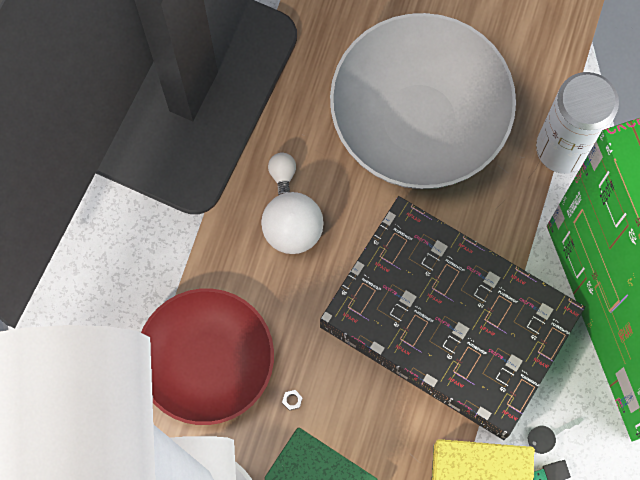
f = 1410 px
the spot at pixel (563, 97) range from camera: 1.21 m
the ball at (292, 223) observed depth: 1.26 m
viewer distance to the key at (547, 436): 1.27 m
the key at (547, 436) → the bowl at (208, 356) length: 0.31 m
distance from camera to the bowl at (208, 356): 1.28 m
viewer distance to the can at (576, 121): 1.20 m
